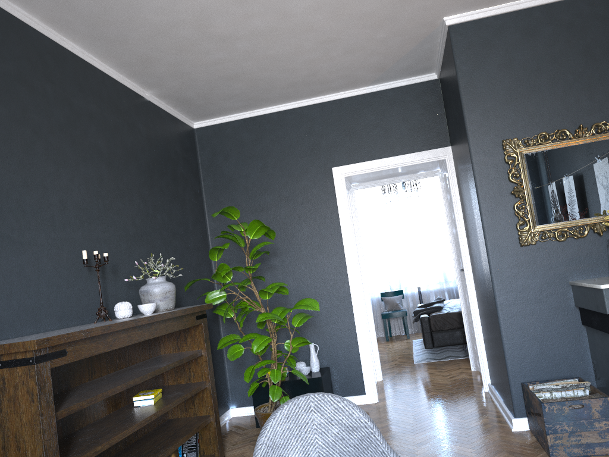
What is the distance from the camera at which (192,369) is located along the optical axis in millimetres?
3886

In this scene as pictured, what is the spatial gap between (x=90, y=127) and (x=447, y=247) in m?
7.03

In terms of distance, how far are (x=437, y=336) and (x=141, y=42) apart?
4.81m

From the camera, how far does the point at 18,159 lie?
282 cm

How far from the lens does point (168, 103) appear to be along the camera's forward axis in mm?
4809

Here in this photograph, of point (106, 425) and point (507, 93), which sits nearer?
point (106, 425)

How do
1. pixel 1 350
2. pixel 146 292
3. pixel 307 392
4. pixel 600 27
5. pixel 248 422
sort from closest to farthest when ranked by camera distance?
1. pixel 1 350
2. pixel 146 292
3. pixel 600 27
4. pixel 307 392
5. pixel 248 422

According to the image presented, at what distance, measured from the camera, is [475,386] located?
16.5 feet

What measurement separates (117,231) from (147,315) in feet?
2.50

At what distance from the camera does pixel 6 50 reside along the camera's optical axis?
2864mm

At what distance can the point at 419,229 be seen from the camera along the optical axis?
9403 mm

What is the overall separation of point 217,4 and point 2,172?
160 cm

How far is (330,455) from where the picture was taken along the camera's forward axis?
6.46 ft

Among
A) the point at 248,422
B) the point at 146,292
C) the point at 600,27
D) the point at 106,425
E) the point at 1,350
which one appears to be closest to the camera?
the point at 1,350

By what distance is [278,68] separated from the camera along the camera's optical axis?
437 centimetres

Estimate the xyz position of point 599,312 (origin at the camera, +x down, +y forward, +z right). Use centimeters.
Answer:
(47, 324, 182)

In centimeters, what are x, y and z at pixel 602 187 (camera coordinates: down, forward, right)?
(-34, 363, 205)

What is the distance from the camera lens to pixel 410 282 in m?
9.40

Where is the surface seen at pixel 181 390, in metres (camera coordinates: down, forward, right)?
(1.06, 3.64, -0.85)

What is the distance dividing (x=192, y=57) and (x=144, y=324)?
2.09 meters

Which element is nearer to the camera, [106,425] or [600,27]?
[106,425]

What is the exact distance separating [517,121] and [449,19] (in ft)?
2.96

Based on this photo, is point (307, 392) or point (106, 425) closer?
point (106, 425)
